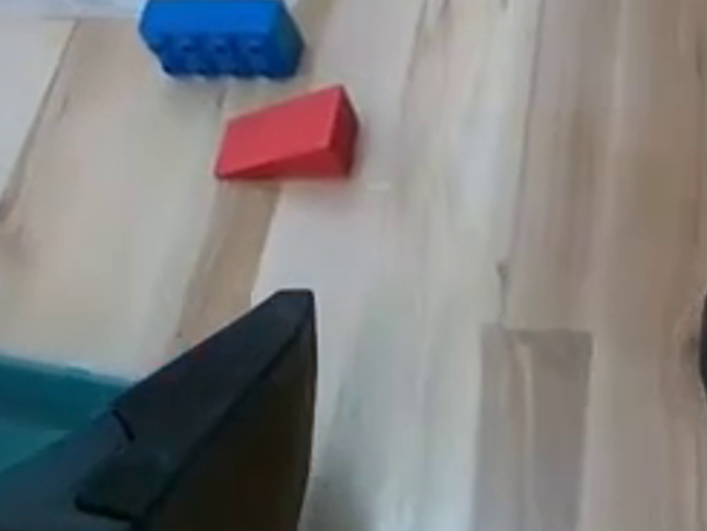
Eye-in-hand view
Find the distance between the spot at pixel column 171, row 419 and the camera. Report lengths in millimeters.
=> That's 75 mm.
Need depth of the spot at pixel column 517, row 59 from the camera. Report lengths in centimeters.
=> Roughly 38.8 cm from the viewpoint.
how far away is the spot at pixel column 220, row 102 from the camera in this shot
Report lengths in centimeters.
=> Estimated at 41.9 cm.
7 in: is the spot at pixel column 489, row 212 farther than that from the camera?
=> Yes
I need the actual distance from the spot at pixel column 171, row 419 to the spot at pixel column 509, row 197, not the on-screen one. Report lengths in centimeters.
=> 29.8 cm or so.
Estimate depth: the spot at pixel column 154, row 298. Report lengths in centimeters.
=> That's 38.3 cm.
